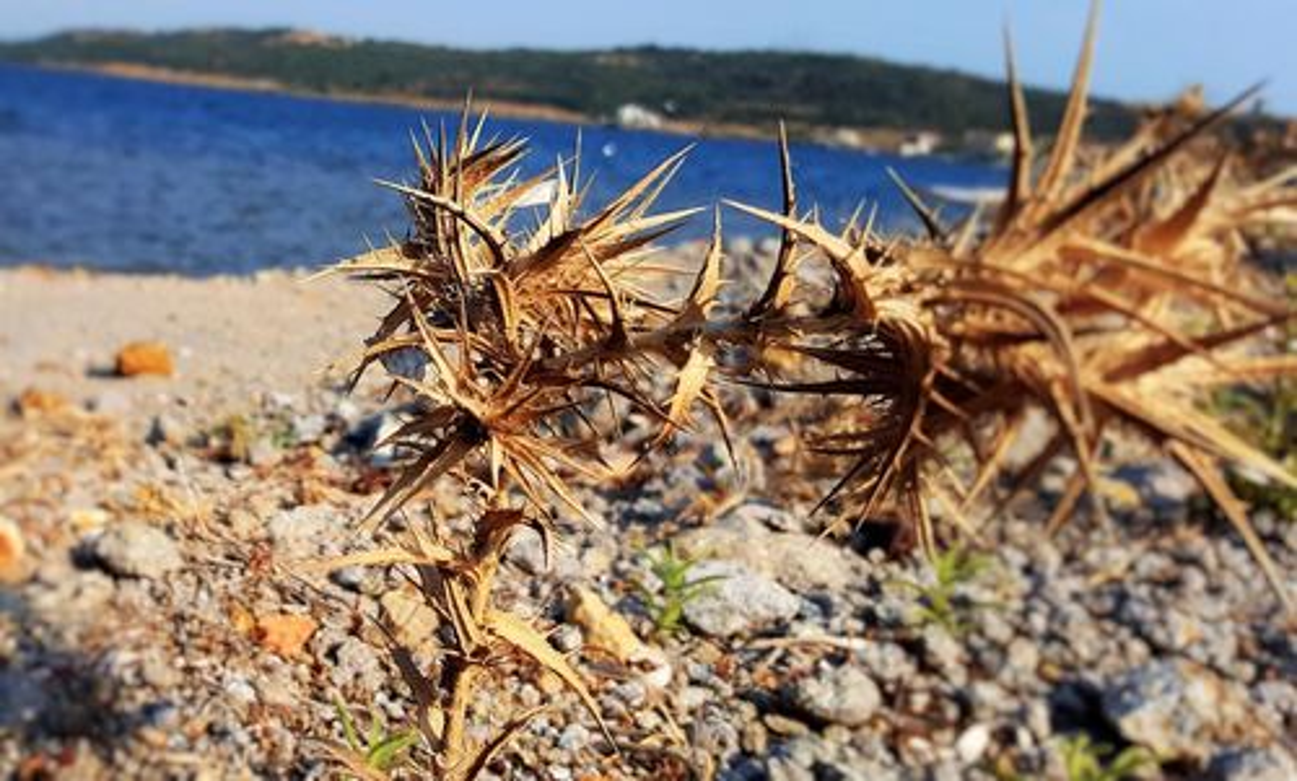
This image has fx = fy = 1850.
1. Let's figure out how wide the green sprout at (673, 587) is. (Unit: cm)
Looks like 4.2 cm.
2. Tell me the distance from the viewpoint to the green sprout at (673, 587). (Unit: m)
Estimated at 0.885 m.
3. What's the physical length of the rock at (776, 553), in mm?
I'd say 96 mm.
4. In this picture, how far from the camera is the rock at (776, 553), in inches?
The rock at (776, 553) sits about 37.0 in away.
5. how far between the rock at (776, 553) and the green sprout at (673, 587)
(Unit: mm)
Roughly 77 mm in a straight line.
